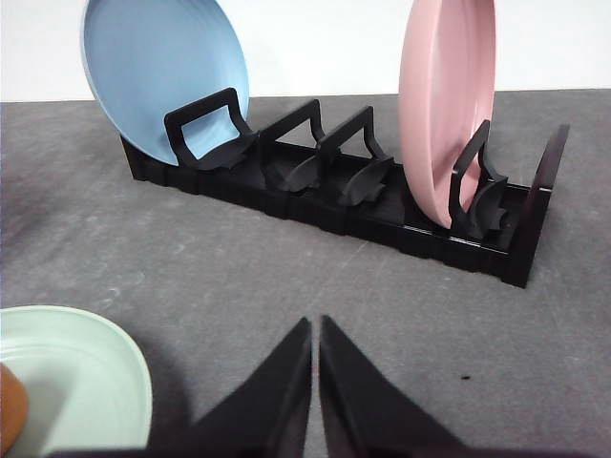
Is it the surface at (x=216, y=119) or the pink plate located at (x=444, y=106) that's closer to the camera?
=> the pink plate located at (x=444, y=106)
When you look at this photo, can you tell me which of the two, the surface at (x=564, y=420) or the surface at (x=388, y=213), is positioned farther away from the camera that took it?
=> the surface at (x=388, y=213)
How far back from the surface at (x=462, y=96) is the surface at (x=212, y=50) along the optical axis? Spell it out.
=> eleven centimetres
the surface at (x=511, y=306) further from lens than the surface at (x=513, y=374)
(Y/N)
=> Y
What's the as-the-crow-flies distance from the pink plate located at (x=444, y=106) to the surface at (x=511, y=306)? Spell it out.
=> seventeen centimetres
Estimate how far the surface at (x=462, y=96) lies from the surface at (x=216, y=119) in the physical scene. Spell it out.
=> twenty-seven centimetres
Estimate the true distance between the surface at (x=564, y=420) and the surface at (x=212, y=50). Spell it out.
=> forty-seven centimetres
